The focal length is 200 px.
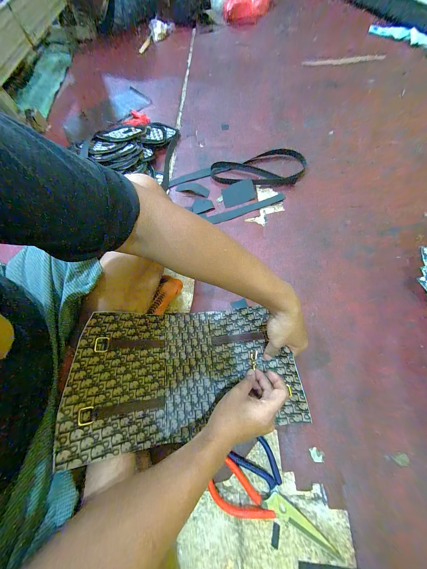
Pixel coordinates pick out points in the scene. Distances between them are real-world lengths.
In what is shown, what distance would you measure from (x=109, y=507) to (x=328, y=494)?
13.30 inches

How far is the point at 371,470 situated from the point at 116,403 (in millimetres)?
438

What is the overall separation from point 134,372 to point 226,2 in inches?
65.90

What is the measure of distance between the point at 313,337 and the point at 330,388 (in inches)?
3.87

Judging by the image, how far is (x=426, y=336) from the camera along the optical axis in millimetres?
414

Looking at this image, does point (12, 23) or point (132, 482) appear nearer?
point (132, 482)

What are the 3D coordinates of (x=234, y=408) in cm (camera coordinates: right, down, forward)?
(3.1, 18.8, 30.5)

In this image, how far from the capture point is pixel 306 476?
1.112 ft

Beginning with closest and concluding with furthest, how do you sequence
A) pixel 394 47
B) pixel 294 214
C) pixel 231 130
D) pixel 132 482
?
pixel 132 482 < pixel 294 214 < pixel 231 130 < pixel 394 47

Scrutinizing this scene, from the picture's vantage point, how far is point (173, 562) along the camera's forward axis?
293 mm

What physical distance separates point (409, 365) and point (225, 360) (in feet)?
1.17

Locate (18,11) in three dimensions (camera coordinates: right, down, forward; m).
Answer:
(-0.732, -1.024, 0.754)

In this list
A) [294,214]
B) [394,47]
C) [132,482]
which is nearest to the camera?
[132,482]

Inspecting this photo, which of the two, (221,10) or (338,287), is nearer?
(338,287)

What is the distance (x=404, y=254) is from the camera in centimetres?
48.7

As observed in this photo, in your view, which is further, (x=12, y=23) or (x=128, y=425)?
(x=12, y=23)

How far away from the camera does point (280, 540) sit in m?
0.32

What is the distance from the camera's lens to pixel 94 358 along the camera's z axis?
30.7 cm

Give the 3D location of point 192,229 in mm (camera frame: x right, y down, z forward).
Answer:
(-24, -64, 232)

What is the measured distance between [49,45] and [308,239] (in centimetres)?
135.3

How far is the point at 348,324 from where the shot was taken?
0.42m

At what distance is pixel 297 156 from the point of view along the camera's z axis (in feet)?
1.94

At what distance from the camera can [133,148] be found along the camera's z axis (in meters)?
0.64
